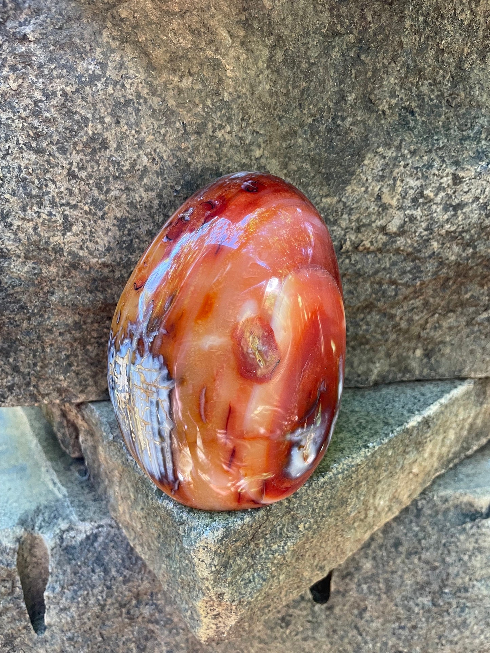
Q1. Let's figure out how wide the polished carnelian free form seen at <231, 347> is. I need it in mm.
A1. 87 millimeters

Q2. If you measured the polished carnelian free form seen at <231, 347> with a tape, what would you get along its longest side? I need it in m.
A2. 0.127 meters

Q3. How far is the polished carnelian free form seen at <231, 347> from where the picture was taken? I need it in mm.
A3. 265 millimeters

